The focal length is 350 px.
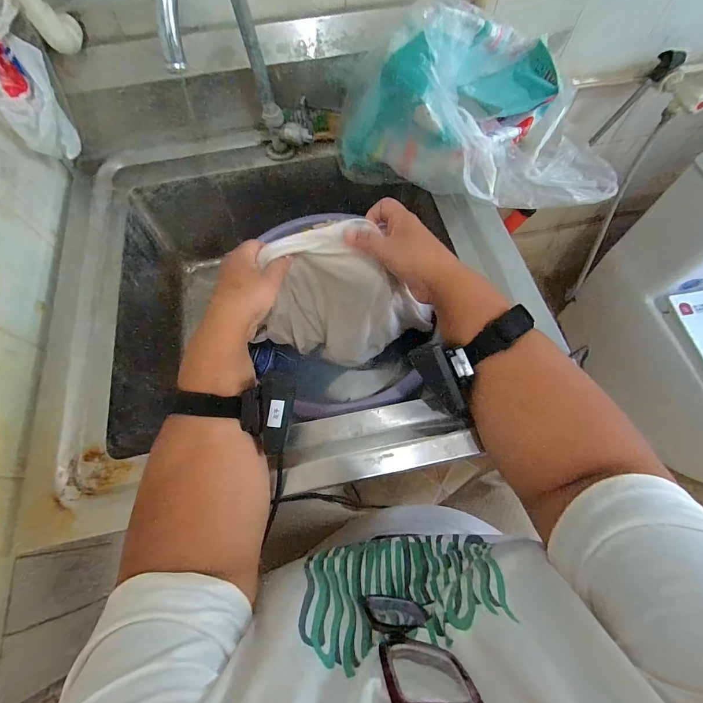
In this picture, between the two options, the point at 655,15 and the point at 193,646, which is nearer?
the point at 193,646

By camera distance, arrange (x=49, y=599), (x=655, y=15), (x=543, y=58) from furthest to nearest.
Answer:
(x=655, y=15) → (x=543, y=58) → (x=49, y=599)

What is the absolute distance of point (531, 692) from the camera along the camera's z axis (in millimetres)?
196

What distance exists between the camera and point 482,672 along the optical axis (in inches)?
8.58

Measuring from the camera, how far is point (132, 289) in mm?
474

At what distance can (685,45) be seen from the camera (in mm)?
594

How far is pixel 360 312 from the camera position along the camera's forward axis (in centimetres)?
43.2

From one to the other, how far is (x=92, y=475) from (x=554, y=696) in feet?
1.332

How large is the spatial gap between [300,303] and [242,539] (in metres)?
0.266

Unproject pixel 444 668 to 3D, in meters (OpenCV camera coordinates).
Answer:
(0.057, 0.197, 0.229)

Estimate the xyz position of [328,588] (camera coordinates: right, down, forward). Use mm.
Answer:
(-21, 201, 307)

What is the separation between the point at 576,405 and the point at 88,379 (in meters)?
0.505

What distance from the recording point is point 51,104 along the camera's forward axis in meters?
0.393

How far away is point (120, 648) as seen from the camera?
0.217m

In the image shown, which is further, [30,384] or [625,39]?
[625,39]

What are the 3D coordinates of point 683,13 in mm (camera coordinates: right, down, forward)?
(527, -541, 557)

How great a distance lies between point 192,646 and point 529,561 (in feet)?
0.822

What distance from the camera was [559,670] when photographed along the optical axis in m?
0.199

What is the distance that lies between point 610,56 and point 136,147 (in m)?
0.801

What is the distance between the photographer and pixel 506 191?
18.81 inches

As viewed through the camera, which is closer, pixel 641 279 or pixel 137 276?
pixel 137 276

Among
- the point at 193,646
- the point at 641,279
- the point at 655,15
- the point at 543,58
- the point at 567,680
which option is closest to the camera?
the point at 567,680

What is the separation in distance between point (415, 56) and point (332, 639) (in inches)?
19.76
